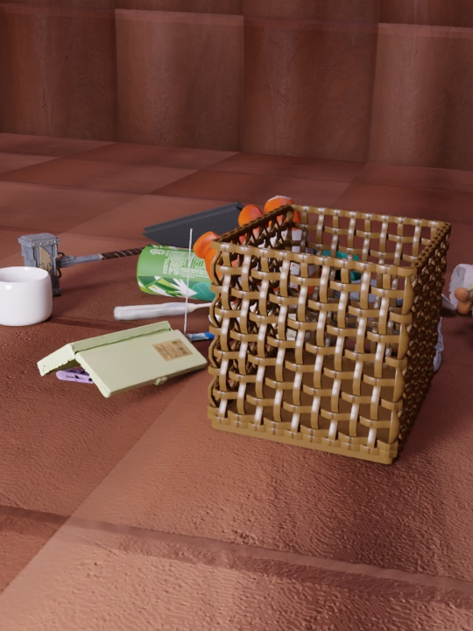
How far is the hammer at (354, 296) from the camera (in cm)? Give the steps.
Edges: (288, 331), (440, 367)
Actual size across the view ~ 22.0 cm
Size in the image = sqrt((440 - 288)**2 + (367 - 331)**2) = 156 px
Focal length ~ 800 px
Distance = focal length * actual size / size in the image = 800 * 22.0 / 156 = 112.8 cm
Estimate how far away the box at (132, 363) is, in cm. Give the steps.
Edges: (39, 374), (188, 338)
Actual size across the view ~ 19.2 cm
Size in the image = sqrt((188 - 39)**2 + (374 - 338)**2) = 153 px
Distance = focal length * actual size / size in the image = 800 * 19.2 / 153 = 100.4 cm
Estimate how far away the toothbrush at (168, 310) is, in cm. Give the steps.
Edges: (113, 313), (211, 305)
Actual size across the view ~ 14.7 cm
Size in the image = sqrt((211 - 113)**2 + (313 - 305)**2) = 98 px
Distance = focal length * actual size / size in the image = 800 * 14.7 / 98 = 120.0 cm
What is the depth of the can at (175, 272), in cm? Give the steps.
Edges: (136, 272), (211, 282)
Actual size across the view ~ 12.6 cm
Size in the image = sqrt((211 - 136)**2 + (282 - 272)**2) = 76 px
Distance = focal length * actual size / size in the image = 800 * 12.6 / 76 = 132.6 cm
